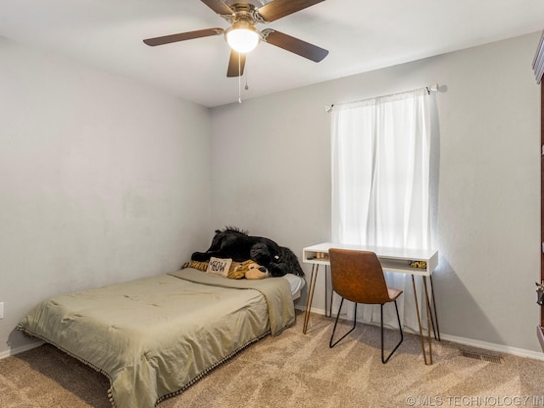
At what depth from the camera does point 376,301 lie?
7.54 feet

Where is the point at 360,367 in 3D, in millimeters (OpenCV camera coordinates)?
(609, 1126, 2239)

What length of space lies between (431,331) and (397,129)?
1734mm

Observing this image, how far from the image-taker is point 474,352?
2446 millimetres

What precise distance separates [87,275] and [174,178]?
134 cm

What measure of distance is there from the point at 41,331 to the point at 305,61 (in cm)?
291

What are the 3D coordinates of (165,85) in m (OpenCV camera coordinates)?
(-1.12, -1.23, 3.38)

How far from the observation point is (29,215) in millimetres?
2515

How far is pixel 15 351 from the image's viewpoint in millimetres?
2450

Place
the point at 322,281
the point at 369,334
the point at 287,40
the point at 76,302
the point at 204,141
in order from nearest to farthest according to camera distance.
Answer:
1. the point at 287,40
2. the point at 76,302
3. the point at 369,334
4. the point at 322,281
5. the point at 204,141

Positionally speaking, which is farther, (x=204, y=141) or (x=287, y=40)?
(x=204, y=141)

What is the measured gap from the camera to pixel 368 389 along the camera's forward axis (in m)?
1.97

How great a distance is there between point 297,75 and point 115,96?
175 cm

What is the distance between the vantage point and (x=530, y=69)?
235cm

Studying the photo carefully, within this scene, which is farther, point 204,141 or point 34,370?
point 204,141

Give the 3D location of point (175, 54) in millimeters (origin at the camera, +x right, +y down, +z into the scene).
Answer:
(-790, -1229, 2661)

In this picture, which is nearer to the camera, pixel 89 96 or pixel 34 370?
pixel 34 370

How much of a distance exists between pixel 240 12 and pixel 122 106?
1868 millimetres

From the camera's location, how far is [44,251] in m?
2.60

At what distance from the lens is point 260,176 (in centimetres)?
372

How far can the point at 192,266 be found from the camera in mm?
3595

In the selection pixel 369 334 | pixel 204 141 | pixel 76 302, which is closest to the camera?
pixel 76 302

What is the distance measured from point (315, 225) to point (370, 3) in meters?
2.00
